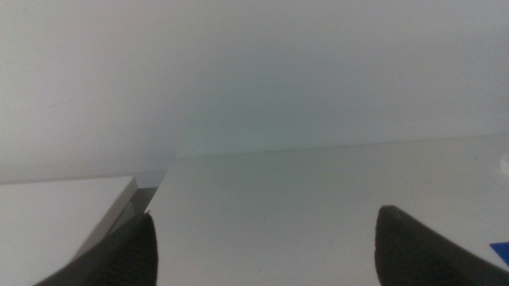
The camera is 265mm above the tabletop.
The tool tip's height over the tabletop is 193mm.
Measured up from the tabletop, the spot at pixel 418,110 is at 56mm.
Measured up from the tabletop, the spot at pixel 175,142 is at 33mm.
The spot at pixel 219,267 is 0mm above the tabletop.
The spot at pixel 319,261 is 0mm above the tabletop.
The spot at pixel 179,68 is 166mm above the tabletop.
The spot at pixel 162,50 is 197mm above the tabletop.
